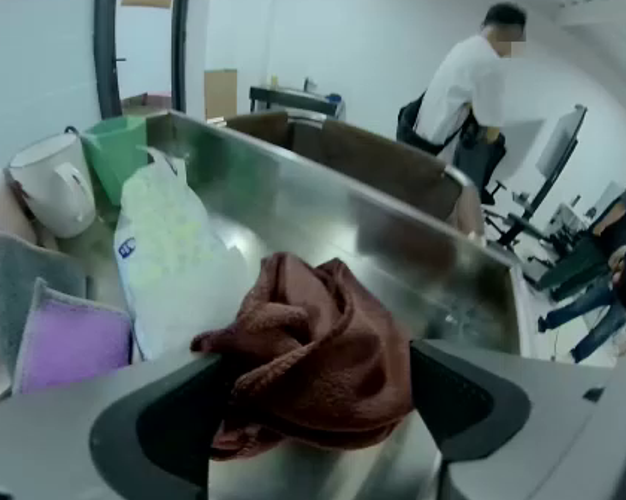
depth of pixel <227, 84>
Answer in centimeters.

~224.0 centimeters

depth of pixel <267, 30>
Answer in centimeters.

~200.7 centimeters

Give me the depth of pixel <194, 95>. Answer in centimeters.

~203.9 centimeters

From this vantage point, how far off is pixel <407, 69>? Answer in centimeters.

~201.1 centimeters

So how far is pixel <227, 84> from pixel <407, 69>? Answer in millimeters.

~2159 millimeters

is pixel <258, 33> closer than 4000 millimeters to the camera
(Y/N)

Y

